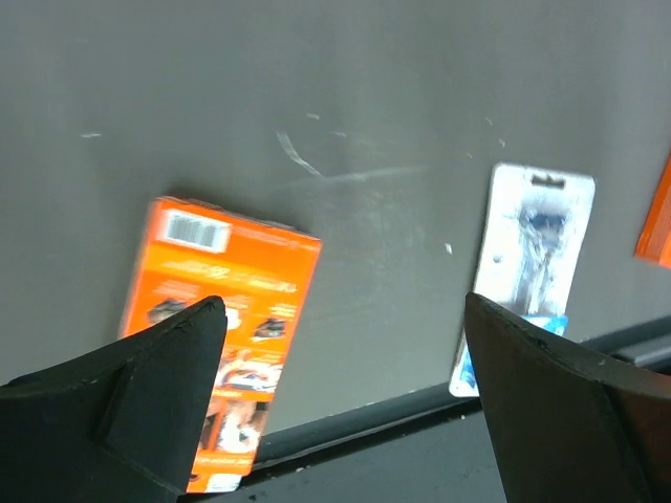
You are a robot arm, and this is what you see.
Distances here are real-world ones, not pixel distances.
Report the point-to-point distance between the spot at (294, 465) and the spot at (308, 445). about 1.9 cm
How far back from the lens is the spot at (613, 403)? about 6.5 cm
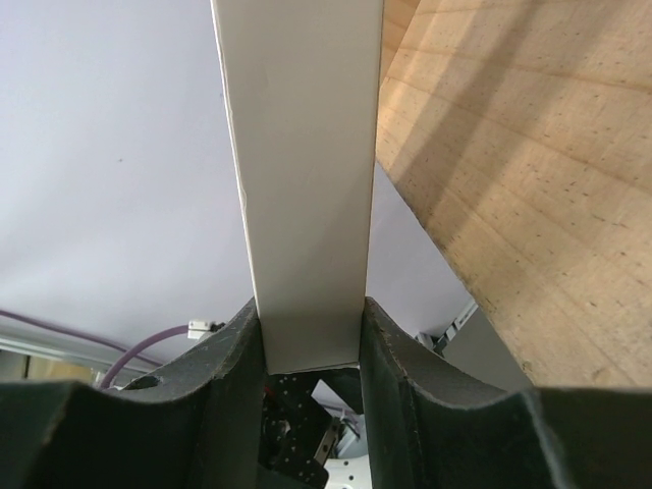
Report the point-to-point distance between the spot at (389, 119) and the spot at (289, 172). about 9.8 cm
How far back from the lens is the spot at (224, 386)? about 7.3 cm
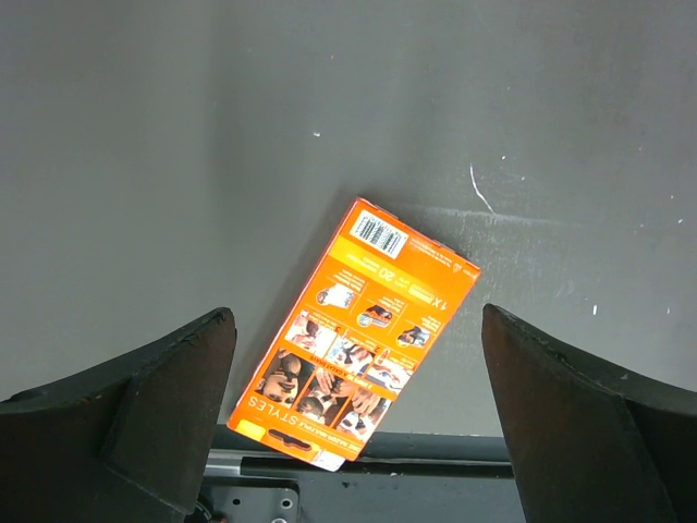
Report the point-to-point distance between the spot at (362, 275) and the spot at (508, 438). about 17.2 cm
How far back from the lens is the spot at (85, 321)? about 30.7 cm
